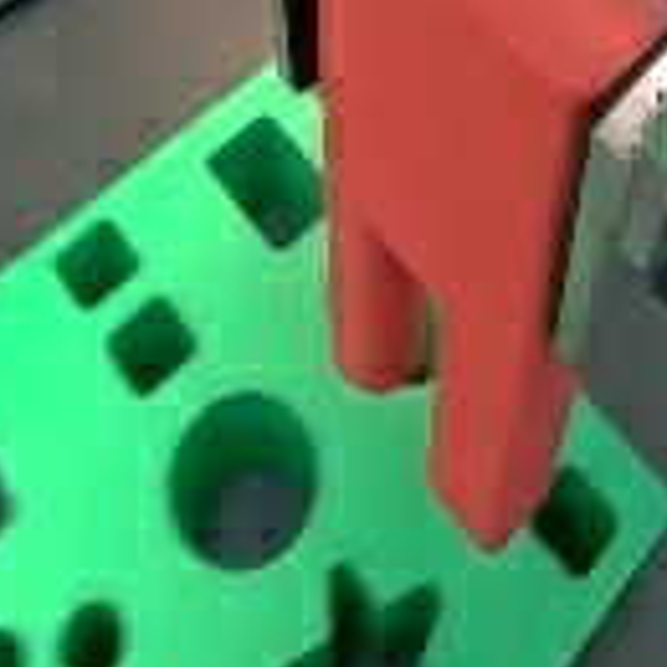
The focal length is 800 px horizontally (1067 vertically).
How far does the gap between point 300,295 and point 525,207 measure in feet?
0.67

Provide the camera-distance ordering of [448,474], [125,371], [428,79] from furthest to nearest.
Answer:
[125,371] → [448,474] → [428,79]

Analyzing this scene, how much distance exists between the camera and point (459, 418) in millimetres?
166

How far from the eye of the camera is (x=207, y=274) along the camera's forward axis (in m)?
0.33

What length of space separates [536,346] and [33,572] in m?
0.20

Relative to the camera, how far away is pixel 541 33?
0.361 ft

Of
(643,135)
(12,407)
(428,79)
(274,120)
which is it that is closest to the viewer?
(643,135)

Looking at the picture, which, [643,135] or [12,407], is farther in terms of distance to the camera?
[12,407]

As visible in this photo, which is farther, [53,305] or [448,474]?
[53,305]

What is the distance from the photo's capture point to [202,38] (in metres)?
0.45

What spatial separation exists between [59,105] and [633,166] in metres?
0.39

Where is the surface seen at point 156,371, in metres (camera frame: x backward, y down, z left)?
(-0.343, 0.012, 0.073)

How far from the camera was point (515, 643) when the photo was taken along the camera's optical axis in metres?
0.26

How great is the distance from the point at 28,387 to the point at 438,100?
8.84 inches

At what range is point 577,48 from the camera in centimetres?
10.8

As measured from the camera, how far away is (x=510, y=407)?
0.484ft

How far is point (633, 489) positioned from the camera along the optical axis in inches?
11.04

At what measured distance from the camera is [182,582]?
0.898 ft

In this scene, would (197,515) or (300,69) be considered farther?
(197,515)

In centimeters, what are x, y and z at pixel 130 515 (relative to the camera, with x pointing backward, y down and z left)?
(-28.4, 4.7, 6.9)

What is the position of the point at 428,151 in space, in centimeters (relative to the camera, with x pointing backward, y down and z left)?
(-13.5, -2.3, -1.6)

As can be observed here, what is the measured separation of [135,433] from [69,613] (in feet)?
0.17

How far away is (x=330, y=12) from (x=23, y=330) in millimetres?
214
